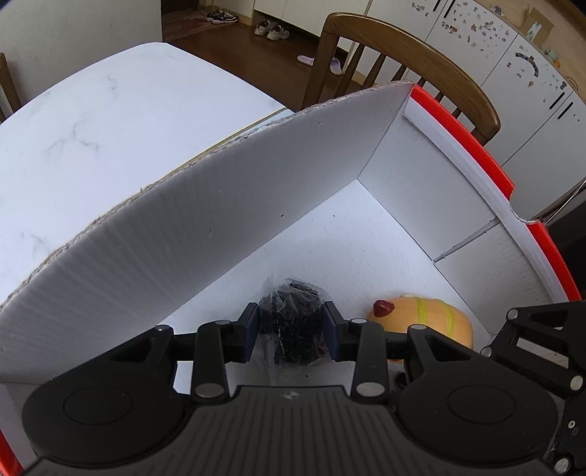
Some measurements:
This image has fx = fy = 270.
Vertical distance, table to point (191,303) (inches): 0.0
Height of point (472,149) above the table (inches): 4.1
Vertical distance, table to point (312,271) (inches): 0.0
